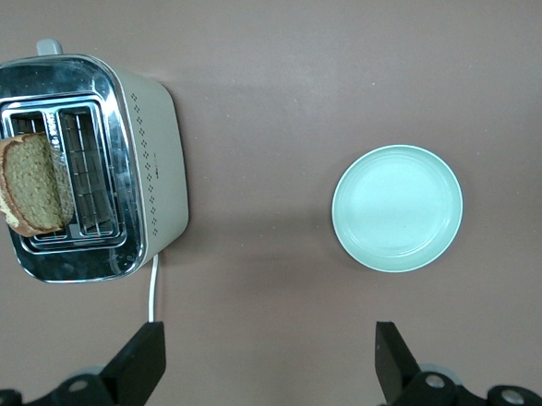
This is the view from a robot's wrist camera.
1. How far is the blue plate at (398,199) from the end of the gripper fingers?
a. 43.4 cm b. 23.2 cm
a
2. Find the gripper displacement, left-right and up-down in the camera view, that aligns it with the toaster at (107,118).
a. right by 18.5 cm; down by 12.2 cm b. left by 18.5 cm; up by 12.2 cm c. left by 18.5 cm; down by 12.2 cm d. right by 18.5 cm; up by 12.2 cm
b
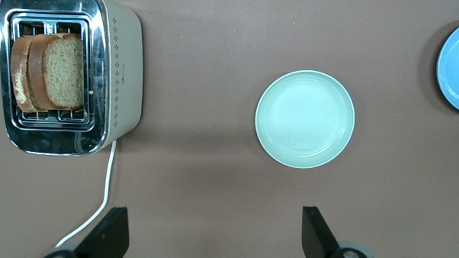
3. How far is the slice at (55,59) from the end of the gripper fingers?
a. 33.9 cm b. 47.5 cm
a
4. Find the gripper displacement, left-right and up-down in the camera view, that aligns it with the bread at (27,101).
a. left by 26.0 cm; up by 4.2 cm b. right by 26.0 cm; up by 4.2 cm c. left by 26.0 cm; down by 4.2 cm d. right by 26.0 cm; down by 4.2 cm
a
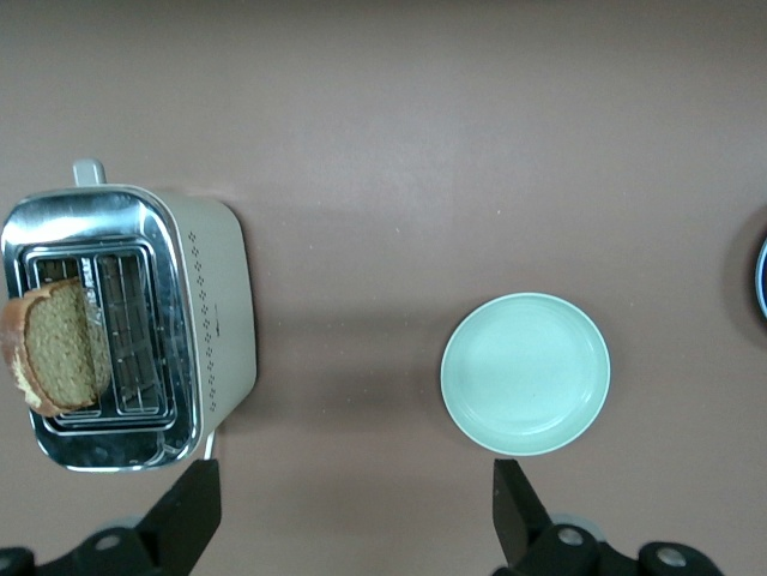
5. How far is the toaster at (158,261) from the end of the gripper fingers?
a. 29.2 cm b. 17.9 cm c. 11.0 cm d. 47.5 cm
a
6. Find the gripper displacement, left-right and up-down in the camera view, that aligns it with the bread.
a. right by 25.5 cm; up by 0.1 cm b. left by 25.5 cm; up by 0.1 cm
b
